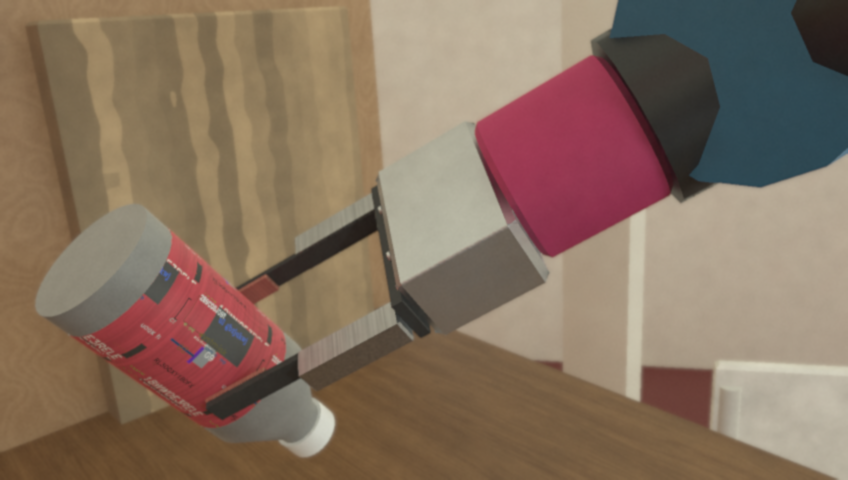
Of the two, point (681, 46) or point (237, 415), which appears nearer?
point (681, 46)

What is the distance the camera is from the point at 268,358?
346 mm

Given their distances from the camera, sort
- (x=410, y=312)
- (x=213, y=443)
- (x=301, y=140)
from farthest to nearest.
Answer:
(x=301, y=140) → (x=213, y=443) → (x=410, y=312)

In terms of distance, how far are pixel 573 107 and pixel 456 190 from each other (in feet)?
0.20

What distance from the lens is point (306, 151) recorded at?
97.0 centimetres

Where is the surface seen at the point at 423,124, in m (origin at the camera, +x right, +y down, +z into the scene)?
(-0.002, -0.431, 2.687)

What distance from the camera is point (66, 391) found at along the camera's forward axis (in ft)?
2.82

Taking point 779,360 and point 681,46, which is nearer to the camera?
point 681,46

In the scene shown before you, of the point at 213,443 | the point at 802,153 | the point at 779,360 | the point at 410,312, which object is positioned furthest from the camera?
the point at 779,360

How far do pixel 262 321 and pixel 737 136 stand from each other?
22.7cm

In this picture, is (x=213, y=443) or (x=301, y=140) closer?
(x=213, y=443)

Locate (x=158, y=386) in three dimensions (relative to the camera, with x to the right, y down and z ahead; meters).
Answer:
(-0.119, 0.066, 0.324)

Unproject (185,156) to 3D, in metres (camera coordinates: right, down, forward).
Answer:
(-0.284, -0.100, 0.859)

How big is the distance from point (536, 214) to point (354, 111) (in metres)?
0.75

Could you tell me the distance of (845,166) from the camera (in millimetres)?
2395

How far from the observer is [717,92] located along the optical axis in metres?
0.27

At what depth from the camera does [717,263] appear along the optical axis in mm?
2589

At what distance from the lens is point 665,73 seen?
0.27 meters

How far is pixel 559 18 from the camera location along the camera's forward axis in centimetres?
246.3

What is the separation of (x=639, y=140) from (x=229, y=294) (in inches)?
7.64

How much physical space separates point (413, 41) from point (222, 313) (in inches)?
94.36

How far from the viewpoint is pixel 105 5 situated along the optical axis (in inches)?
31.96

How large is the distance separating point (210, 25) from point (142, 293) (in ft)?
2.08
